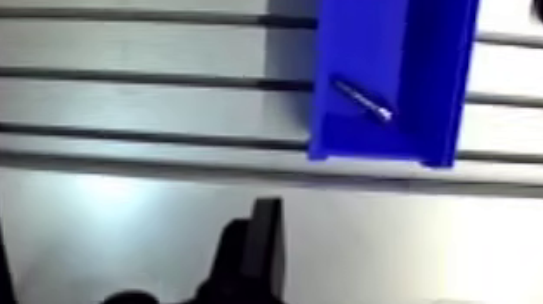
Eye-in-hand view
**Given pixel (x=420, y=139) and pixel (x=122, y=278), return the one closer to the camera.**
pixel (x=420, y=139)

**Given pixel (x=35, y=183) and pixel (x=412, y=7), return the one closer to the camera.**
pixel (x=412, y=7)

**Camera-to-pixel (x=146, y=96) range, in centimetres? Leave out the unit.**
52.2

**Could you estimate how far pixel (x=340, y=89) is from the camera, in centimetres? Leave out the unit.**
50.5

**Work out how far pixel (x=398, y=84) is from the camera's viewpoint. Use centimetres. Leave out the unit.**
50.4

